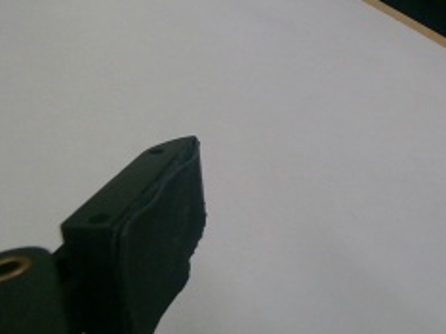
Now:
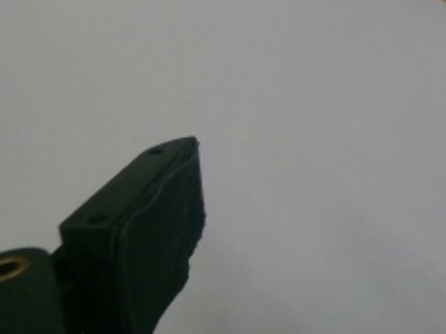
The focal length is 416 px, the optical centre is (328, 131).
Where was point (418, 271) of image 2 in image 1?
[381, 249]
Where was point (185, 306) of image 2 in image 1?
hidden
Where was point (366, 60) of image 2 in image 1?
[336, 73]
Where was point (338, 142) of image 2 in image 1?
[311, 141]
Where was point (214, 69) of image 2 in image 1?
[198, 75]
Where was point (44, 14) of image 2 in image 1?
[37, 19]
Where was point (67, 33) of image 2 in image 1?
[60, 37]
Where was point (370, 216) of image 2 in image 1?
[340, 203]
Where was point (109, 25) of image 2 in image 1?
[99, 32]
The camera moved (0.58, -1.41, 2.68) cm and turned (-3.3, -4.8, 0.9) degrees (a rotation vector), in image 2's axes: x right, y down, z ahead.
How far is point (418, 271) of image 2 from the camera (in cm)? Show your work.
Match in image 1: (381, 249)
Lens distortion: small
Without the rotation = (381, 249) rotated by (3.3, 4.8, -0.9) degrees = (418, 224)
Parallax in y = 224 − 271 = -47 px
Pixels from centre = 224 − 131 = 93 px
Depth = (focal length × move down − pixels from centre × move ahead) / parallax = (416 × (-1.41) − 93 × 2.68) / (-47) = (-586.56 − 249.24) / (-47) = -835.8 / (-47) = 17.8 cm
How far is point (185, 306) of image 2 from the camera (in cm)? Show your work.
Match in image 1: hidden, so can't triangulate
Depth ≈ 14.1 cm
